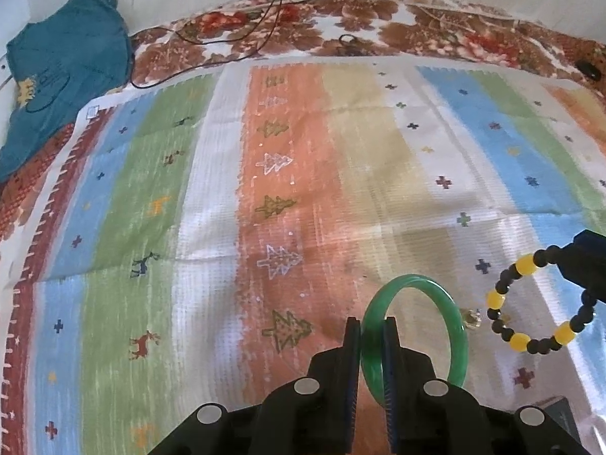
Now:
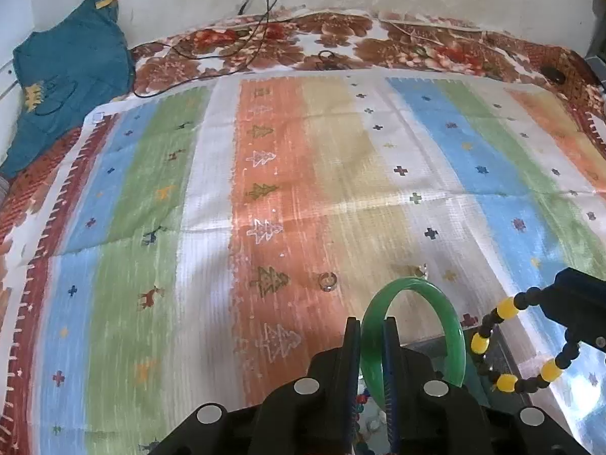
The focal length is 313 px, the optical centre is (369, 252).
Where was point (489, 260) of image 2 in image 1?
[546, 298]
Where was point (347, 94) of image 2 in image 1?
[375, 85]
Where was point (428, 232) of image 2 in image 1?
[480, 265]
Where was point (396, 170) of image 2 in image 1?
[439, 181]
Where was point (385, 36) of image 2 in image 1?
[412, 21]
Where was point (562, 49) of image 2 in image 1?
[596, 43]
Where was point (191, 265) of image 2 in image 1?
[189, 305]
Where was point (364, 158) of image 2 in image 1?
[400, 165]
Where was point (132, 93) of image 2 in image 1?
[130, 84]
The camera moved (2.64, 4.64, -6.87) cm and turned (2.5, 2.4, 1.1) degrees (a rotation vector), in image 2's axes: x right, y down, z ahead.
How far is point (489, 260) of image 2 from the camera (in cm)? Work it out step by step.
Same point in image 1: (546, 298)
Lens distortion: too large to triangulate
Estimated depth ≈ 35.5 cm
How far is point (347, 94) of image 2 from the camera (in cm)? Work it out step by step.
Same point in image 1: (375, 85)
Lens distortion: too large to triangulate
Estimated depth ≈ 54.7 cm
